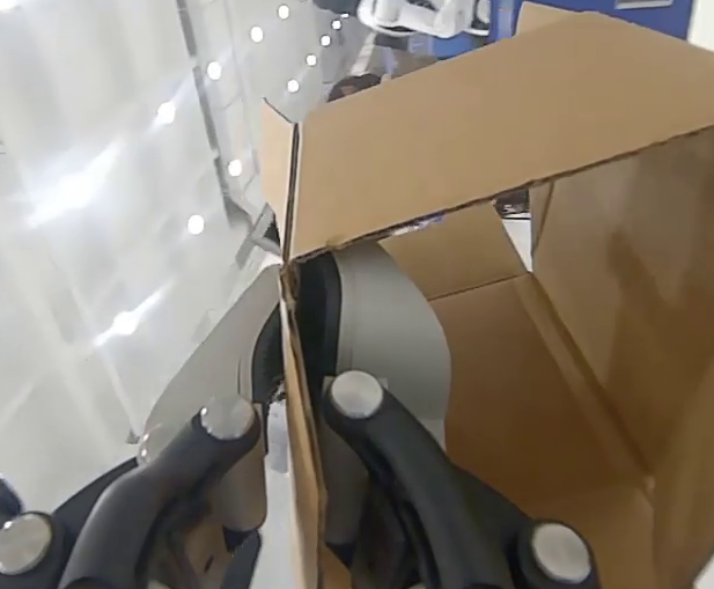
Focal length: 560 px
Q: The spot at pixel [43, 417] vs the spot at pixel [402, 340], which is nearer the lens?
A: the spot at pixel [402, 340]
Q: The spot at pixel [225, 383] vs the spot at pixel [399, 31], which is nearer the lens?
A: the spot at pixel [225, 383]
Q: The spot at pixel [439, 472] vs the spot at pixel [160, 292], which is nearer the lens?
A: the spot at pixel [439, 472]
